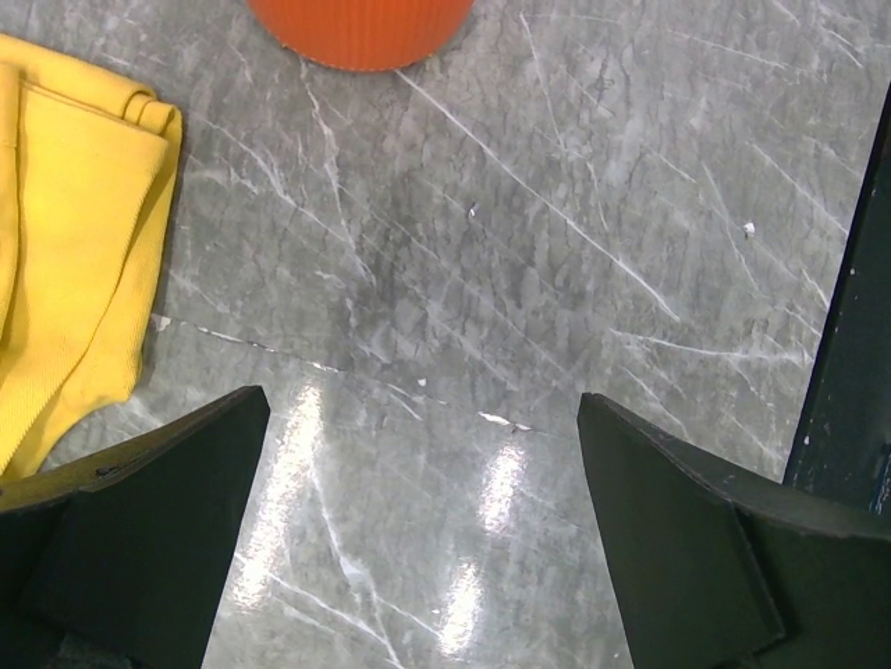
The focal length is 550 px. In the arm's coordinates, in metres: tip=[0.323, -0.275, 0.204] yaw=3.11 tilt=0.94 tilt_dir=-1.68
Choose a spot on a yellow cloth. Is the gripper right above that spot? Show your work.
Yellow cloth: at (91, 142)
Going straight down, the gripper lands at: (403, 383)
Gap right in the image ≈ -0.174 m
Gap up in the image ≈ 0.132 m
Image right, in the arm's axes = (cos(yaw), sin(yaw)) = (cos(3.11), sin(3.11)) = (-1.000, 0.032)
Image up, in the arm's axes = (-sin(yaw), cos(yaw)) = (-0.032, -1.000)
Move = gap right · image right + gap up · image up = -0.174 · (-1.000, 0.032) + 0.132 · (-0.032, -1.000) = (0.170, -0.138) m
New position = tip + move = (0.323, -0.275) + (0.170, -0.138) = (0.493, -0.413) m
Length of the move = √(0.170² + (-0.138)²) = 0.219 m
Lined up (within 0.02 m)? 0.219 ≥ 0.02, so no
